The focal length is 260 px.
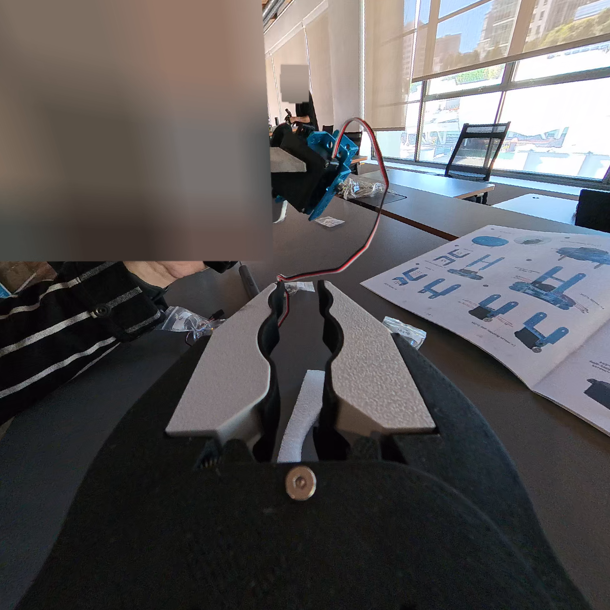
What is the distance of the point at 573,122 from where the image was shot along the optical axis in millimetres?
2478

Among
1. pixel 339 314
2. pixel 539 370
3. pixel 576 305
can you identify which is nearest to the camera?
pixel 339 314

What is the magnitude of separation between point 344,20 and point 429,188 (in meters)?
4.550

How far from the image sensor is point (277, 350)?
0.885ft

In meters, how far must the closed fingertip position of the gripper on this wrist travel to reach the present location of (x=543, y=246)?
0.383

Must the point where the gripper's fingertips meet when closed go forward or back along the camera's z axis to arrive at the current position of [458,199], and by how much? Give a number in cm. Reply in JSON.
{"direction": "forward", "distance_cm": 41.2}

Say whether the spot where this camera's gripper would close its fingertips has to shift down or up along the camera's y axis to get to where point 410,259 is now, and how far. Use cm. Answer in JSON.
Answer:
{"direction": "up", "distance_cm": 5.6}

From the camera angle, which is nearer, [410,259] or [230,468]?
[230,468]

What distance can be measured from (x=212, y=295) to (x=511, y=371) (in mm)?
355

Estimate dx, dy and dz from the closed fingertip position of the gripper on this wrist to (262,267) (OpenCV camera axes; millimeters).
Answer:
(-69, -50, 274)

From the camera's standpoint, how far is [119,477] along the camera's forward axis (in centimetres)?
5.5

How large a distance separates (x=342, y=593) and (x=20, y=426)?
0.337m

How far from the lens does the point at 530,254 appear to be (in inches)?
13.22

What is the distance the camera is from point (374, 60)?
4137mm

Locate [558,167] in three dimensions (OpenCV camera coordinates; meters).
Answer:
(2.670, -1.449, 2.693)

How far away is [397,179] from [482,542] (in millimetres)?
2639

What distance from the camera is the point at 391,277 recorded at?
353 millimetres

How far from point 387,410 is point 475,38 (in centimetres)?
461.3

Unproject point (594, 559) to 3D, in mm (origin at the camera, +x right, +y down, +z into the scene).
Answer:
(143, 126, 126)

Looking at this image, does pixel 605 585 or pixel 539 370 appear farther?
pixel 539 370

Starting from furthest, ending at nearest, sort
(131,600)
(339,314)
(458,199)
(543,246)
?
(458,199) > (543,246) > (339,314) > (131,600)

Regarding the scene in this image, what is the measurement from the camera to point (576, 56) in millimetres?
2310

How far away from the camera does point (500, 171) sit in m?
3.175

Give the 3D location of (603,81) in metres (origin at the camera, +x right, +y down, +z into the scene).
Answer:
(2.599, -1.942, 2.226)

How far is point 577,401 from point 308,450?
7.79 inches

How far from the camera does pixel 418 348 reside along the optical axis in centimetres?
24.7

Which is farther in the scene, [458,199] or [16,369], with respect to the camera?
[458,199]
